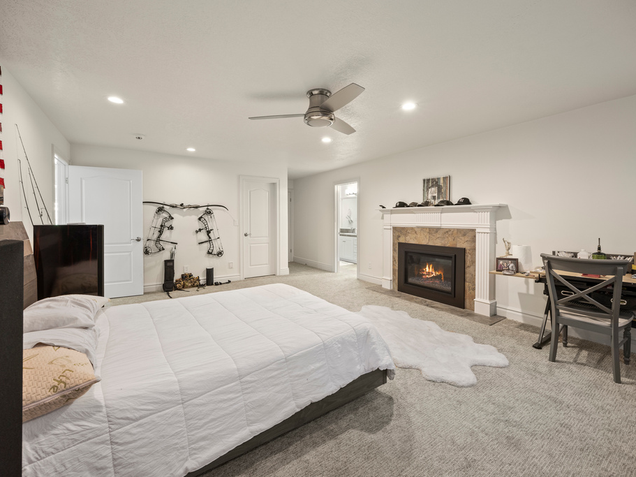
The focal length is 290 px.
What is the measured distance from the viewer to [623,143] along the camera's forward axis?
9.06ft

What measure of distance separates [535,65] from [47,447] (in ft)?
11.6

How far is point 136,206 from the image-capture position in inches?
190

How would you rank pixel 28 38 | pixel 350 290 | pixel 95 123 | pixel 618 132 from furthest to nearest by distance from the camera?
pixel 350 290 > pixel 95 123 > pixel 618 132 > pixel 28 38

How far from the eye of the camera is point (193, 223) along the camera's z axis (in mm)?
5629

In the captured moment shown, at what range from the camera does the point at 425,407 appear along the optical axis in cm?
195

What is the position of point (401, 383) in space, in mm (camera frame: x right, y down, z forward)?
(651, 1119, 2241)

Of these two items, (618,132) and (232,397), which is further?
(618,132)

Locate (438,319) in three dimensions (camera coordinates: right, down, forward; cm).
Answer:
(154, 102, 366)

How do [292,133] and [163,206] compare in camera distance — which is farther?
[163,206]

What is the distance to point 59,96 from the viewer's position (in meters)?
2.91

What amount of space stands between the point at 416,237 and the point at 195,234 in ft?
13.2

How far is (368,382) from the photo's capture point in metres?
2.05

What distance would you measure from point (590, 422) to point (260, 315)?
2238 millimetres

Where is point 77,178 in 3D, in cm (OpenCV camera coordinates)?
(-346, -86, 440)

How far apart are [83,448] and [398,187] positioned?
4.98m

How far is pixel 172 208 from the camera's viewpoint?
5.44 m

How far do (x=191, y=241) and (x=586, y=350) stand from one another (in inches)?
230

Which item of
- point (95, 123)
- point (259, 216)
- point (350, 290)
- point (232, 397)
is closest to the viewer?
point (232, 397)

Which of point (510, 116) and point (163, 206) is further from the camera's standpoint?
point (163, 206)

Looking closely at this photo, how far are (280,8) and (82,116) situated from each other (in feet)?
9.85

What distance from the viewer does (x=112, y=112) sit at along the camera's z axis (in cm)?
331

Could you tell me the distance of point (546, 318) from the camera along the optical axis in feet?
8.98
